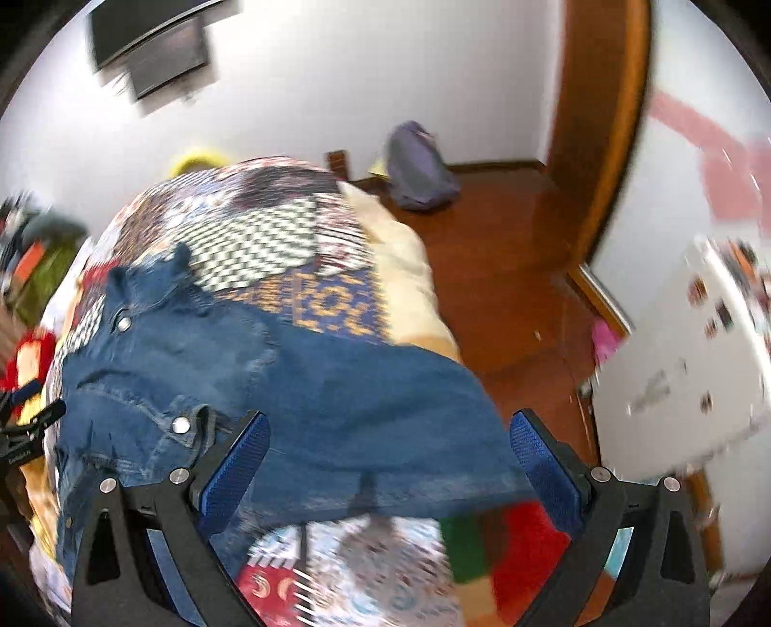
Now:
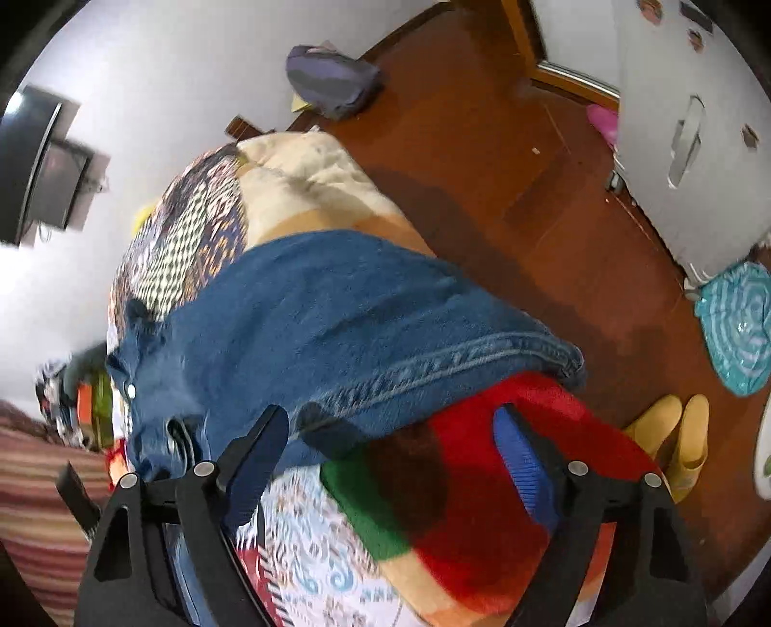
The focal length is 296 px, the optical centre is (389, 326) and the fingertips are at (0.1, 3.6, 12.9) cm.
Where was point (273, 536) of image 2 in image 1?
[325, 565]
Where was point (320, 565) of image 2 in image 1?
[385, 590]
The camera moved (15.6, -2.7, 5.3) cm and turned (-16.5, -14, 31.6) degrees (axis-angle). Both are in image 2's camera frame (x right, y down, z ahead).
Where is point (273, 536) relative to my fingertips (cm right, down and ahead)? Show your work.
Same point in image 1: (325, 565)
Lens distortion: too large to triangulate
Depth by eye ≈ 14.5 cm
Right of the camera ≈ -7.5 cm
Down from the camera ≈ 13.6 cm
From the fingertips = (right, down, depth) - fingertips = (-7.5, 13.6, 14.5) - (0.1, 3.6, 12.9) = (-7.6, 10.0, 1.6) cm
Would closing now pinch that exact spot? no
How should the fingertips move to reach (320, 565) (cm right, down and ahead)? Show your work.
Same point in image 1: (385, 590)
Lens distortion: too large to triangulate
Depth by eye ≈ 11.6 cm
Right of the camera ≈ -3.7 cm
Down from the camera ≈ 12.7 cm
From the fingertips = (right, down, depth) - fingertips = (-3.7, 12.7, 11.6) - (0.1, 3.6, 12.9) = (-3.8, 9.1, -1.3) cm
Would closing now pinch that exact spot? no
